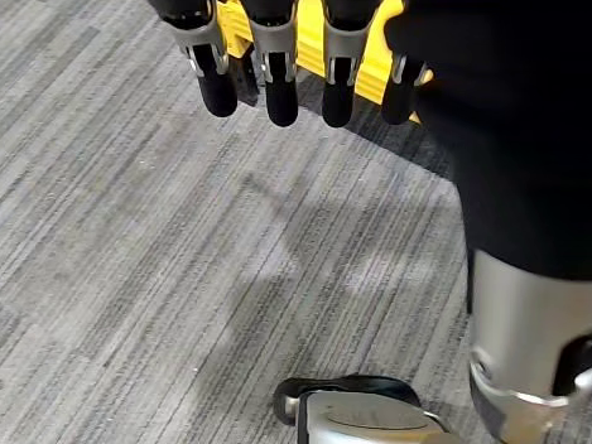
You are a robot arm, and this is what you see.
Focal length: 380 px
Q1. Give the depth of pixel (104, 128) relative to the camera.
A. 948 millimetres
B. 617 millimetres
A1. B. 617 millimetres

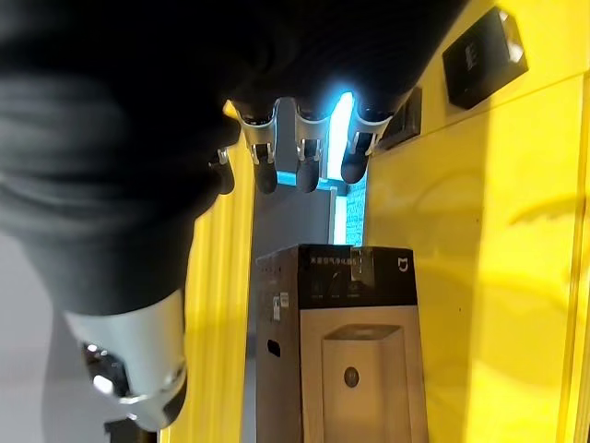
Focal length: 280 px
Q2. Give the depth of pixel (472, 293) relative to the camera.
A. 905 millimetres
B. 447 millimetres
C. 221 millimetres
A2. B. 447 millimetres

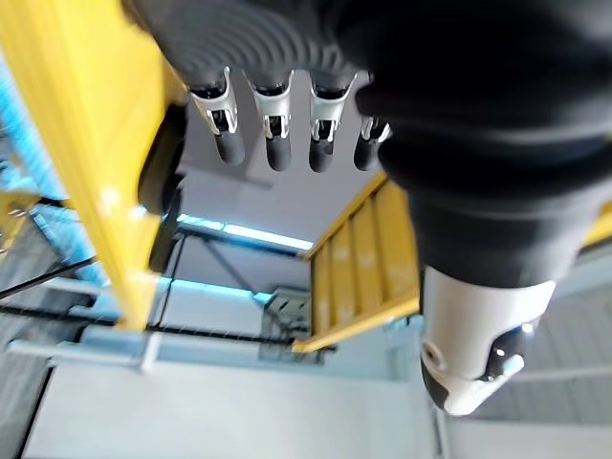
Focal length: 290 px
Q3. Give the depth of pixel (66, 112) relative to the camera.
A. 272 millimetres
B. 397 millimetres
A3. A. 272 millimetres

